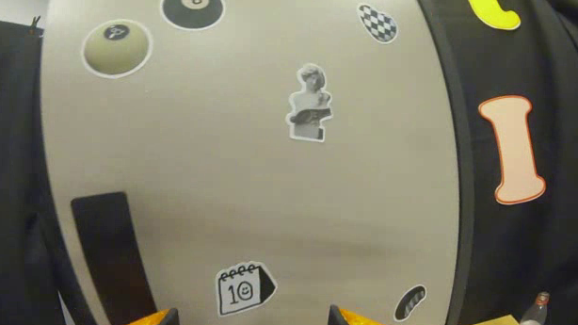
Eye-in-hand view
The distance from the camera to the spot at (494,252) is 62.6 cm.
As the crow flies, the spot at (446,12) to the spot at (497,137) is 39.3 cm.
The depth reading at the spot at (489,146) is 63.6 cm.
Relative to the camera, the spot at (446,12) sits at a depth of 65.6 cm.
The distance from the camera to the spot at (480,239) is 63.4 cm.
